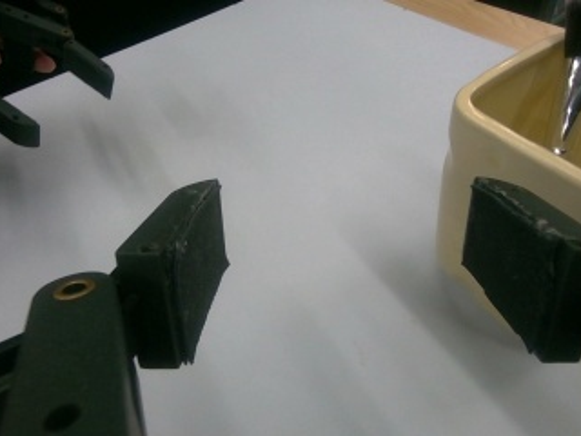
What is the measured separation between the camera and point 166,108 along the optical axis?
40.1cm

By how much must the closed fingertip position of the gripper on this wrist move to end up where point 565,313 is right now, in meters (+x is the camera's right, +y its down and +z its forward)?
(0.036, 0.012, -0.040)

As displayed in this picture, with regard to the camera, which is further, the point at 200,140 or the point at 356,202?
the point at 200,140

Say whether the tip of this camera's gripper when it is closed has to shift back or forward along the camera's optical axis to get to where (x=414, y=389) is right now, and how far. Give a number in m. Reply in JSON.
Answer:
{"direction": "forward", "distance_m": 0.074}

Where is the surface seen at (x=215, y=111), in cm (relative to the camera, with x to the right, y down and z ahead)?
(-7.1, -10.1, 38.0)

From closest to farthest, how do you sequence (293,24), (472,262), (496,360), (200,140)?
(472,262) → (496,360) → (200,140) → (293,24)

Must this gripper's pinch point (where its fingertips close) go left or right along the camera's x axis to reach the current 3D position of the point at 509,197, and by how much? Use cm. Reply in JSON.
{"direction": "right", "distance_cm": 3.3}

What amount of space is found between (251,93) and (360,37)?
14.2 cm

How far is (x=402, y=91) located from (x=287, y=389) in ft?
0.879

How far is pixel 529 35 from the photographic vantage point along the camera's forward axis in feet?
1.334

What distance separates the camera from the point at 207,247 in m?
0.094

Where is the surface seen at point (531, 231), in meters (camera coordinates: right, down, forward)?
(0.049, 0.003, 0.076)

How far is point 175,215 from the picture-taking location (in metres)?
0.087

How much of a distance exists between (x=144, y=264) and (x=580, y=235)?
8.1 cm

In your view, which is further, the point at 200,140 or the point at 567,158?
the point at 200,140

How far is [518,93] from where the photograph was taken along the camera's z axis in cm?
17.0

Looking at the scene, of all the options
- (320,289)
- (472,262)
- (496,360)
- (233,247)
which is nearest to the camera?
(472,262)

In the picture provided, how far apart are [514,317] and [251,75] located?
382 mm

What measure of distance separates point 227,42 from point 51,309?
1.525 ft

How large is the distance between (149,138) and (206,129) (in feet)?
0.176

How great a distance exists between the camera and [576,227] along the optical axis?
7.3 cm

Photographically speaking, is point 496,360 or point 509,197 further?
point 496,360

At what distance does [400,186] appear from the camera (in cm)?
27.3

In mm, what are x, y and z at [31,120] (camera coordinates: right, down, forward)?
(-154, -58, 245)

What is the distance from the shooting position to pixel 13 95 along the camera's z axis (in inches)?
18.82

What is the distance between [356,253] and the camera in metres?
0.244

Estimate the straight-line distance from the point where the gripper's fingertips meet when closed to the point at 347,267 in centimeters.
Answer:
13.1
